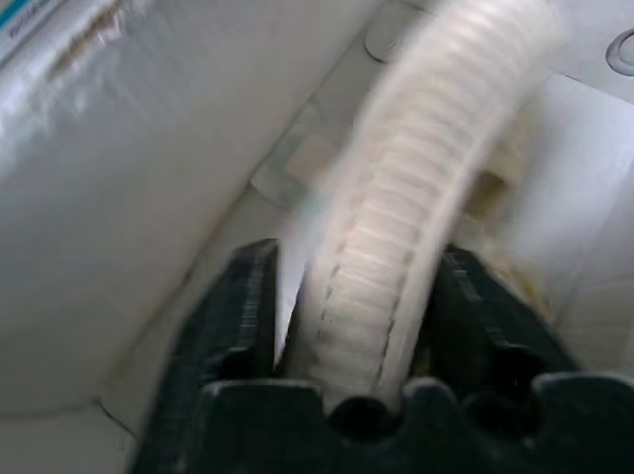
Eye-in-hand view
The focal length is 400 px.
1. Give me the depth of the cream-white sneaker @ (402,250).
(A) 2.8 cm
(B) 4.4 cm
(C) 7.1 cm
C
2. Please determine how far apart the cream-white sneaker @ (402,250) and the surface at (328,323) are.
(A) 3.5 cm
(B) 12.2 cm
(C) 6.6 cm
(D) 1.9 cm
D
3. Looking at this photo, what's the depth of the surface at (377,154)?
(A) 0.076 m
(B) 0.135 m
A
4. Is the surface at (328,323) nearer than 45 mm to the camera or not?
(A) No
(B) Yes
A
